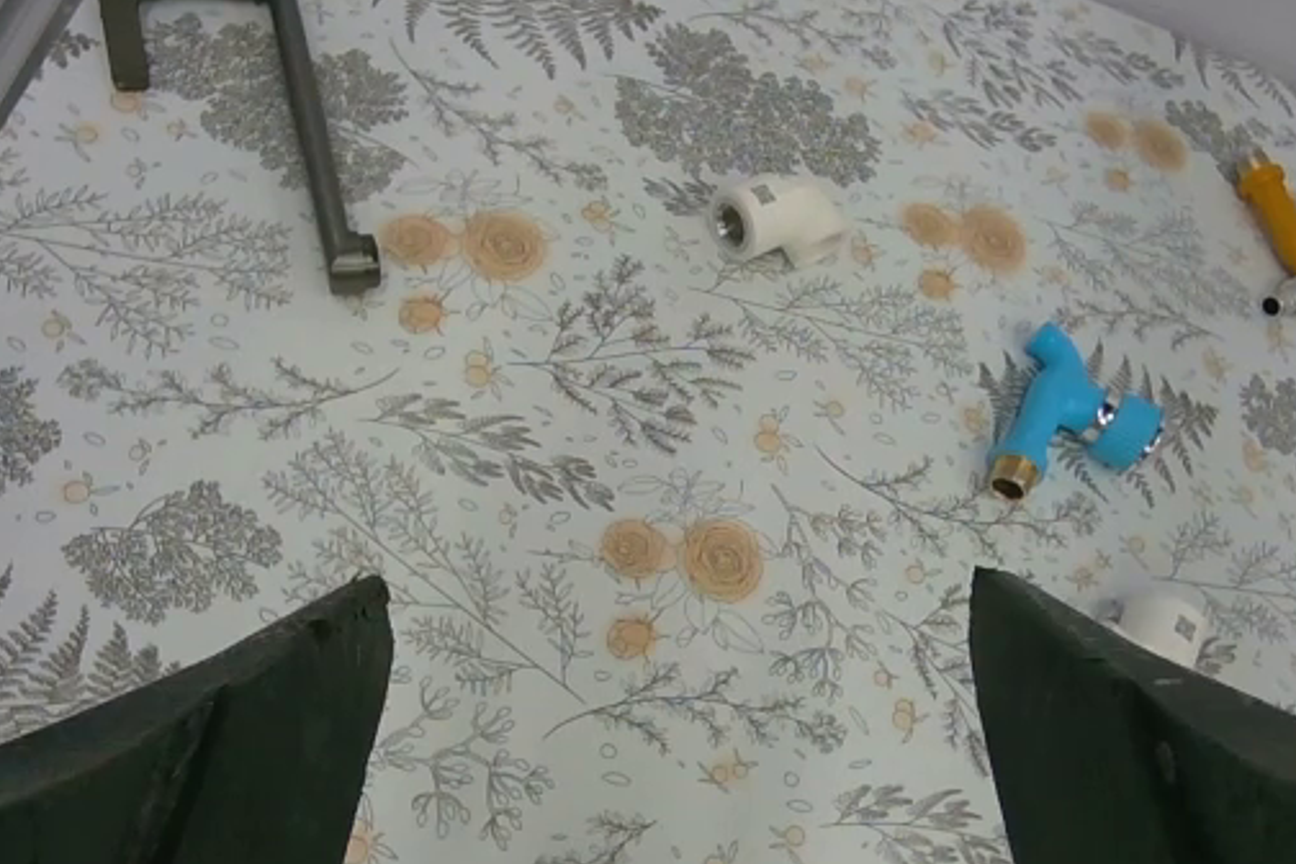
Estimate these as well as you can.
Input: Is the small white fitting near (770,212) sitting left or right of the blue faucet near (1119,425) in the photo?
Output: Left.
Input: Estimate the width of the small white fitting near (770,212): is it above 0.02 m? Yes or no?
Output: Yes.
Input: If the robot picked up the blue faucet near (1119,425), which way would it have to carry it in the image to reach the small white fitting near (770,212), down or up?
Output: Up.
